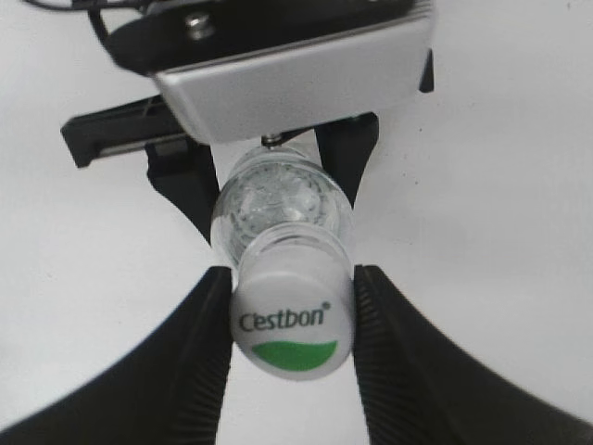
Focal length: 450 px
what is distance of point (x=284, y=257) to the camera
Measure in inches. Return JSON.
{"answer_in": 4.3}

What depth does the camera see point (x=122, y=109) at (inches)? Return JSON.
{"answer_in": 7.6}

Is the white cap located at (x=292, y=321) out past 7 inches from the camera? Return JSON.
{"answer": false}

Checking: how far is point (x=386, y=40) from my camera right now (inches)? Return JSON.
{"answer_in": 4.2}

